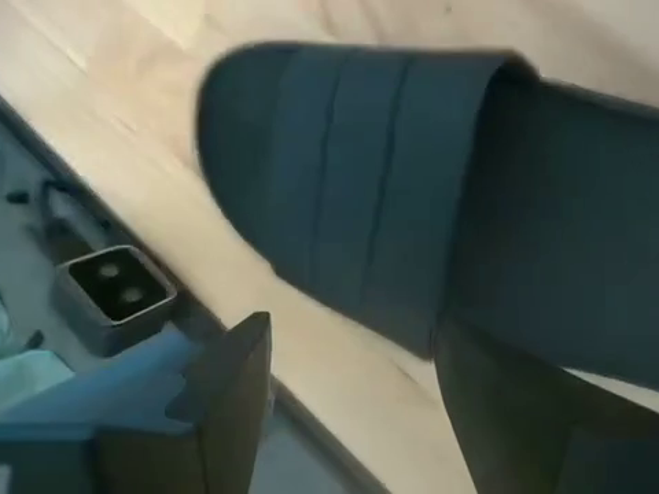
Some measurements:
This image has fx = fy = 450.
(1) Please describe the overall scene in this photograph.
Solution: A dark, flexible-looking item with a rounded end and a raised, banded upper section lies on a pale wooden surface. The dark jaws of a gripper extend in from the bottom edge of the view. At the left, beyond the edge of the wood, there is a small square device with two round features on its dark face, along with other partly visible items.
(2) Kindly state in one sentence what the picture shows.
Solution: The picture shows a gripper positioned near a dark, slipper-like item on a light wooden surface, with a small square device off to the left.
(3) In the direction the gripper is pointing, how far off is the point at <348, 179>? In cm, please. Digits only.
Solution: 4.1
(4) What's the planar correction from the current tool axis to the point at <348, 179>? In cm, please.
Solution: left by 0.1, then up by 2.8
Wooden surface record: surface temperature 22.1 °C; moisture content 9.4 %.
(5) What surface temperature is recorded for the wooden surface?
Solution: 22.1 °C
